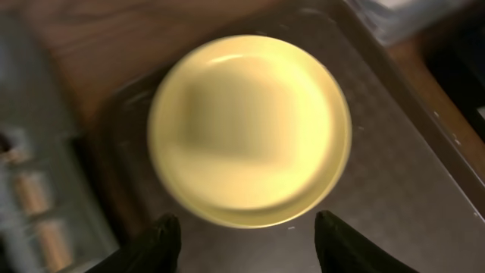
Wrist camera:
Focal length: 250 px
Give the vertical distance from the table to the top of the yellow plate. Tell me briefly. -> It reaches 19 millimetres.
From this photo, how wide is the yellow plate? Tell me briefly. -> Approximately 197 millimetres.
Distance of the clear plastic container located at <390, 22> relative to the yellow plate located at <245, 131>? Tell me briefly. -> roughly 201 millimetres
